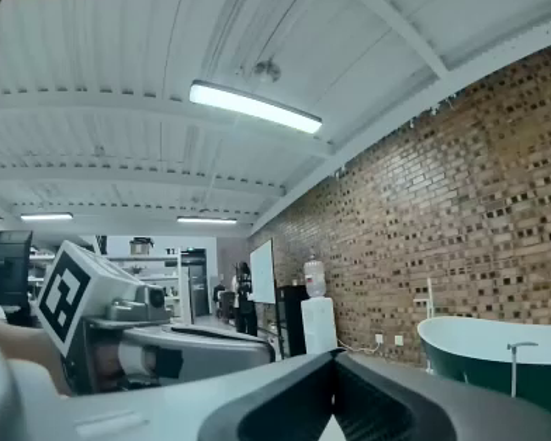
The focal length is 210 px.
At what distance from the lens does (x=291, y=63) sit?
1.741m

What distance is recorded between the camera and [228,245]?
5154 millimetres

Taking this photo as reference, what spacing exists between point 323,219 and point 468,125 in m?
1.985

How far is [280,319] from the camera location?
9.028ft

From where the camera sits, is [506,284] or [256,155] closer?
[506,284]

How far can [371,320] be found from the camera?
1.877 meters

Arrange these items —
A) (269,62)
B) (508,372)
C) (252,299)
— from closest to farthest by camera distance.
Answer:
1. (508,372)
2. (269,62)
3. (252,299)

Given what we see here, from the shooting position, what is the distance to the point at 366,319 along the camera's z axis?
195.4 centimetres

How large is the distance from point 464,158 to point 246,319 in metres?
3.921

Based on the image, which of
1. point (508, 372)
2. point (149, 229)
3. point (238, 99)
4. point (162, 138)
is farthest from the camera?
point (149, 229)

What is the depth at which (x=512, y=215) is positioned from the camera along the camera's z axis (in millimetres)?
843

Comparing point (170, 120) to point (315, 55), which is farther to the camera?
point (170, 120)

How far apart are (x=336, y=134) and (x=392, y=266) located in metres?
1.856

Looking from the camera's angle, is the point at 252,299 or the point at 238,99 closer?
the point at 238,99

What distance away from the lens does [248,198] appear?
459.6cm

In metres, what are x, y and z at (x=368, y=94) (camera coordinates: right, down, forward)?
(0.905, -1.375, 1.984)

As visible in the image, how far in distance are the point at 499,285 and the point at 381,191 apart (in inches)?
53.74

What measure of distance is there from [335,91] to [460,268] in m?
2.042

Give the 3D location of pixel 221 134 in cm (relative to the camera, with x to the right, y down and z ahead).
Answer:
(-69.0, -106.3, 266.7)

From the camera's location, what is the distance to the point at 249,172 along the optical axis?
3.583 m

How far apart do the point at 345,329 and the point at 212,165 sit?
117.32 inches

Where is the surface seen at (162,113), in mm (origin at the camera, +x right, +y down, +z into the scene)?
(-1139, -1052, 2020)

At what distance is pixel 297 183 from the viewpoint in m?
3.637
